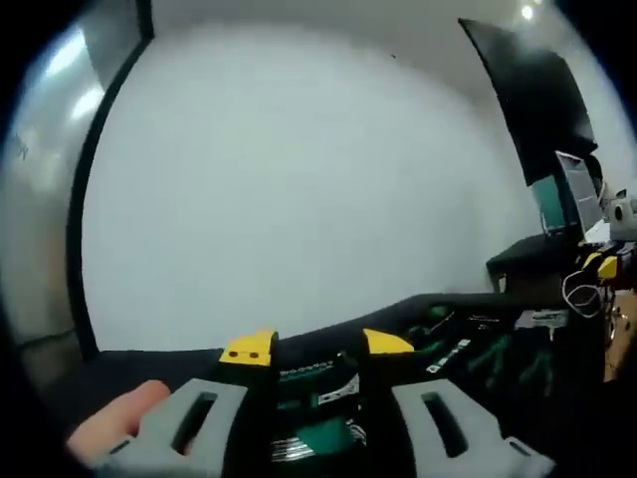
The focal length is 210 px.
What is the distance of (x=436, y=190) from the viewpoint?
2.921ft

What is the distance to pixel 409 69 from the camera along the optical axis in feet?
3.36

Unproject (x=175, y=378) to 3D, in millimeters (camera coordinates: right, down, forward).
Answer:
(-287, 272, 265)

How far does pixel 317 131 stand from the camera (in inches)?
27.24

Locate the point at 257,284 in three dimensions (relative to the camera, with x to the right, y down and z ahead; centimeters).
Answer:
(-18.3, 12.5, 55.9)

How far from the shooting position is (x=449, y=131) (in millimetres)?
1039

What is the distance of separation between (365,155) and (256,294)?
0.62 m

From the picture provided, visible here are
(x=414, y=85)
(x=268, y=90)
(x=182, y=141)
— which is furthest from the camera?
(x=414, y=85)

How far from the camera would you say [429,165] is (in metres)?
0.90

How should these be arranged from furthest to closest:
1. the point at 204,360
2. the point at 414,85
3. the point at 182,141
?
the point at 414,85, the point at 182,141, the point at 204,360

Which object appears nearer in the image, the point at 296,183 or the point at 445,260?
the point at 296,183

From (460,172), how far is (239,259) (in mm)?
1221

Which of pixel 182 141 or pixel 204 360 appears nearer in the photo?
pixel 204 360

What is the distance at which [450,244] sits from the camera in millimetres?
884

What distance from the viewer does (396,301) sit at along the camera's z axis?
2.383 feet

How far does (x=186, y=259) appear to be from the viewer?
490mm

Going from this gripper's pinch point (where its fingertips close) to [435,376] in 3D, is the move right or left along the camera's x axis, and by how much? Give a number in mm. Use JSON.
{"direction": "right", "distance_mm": 44}

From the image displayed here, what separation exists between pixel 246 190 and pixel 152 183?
0.31 meters

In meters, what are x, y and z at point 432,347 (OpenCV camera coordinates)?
(0.179, 0.176, 0.278)

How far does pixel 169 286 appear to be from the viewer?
1.508ft

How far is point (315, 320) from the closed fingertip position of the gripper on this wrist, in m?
0.52

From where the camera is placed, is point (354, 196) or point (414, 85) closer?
point (354, 196)

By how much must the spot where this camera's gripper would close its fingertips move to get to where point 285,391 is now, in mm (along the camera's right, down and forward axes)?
(-48, 154, 101)

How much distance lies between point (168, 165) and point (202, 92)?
328 mm

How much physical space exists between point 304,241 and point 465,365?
0.52 metres

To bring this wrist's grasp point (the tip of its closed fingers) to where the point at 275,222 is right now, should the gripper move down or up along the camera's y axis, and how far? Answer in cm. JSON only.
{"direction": "up", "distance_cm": 9.8}

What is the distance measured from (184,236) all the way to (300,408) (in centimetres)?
51.5
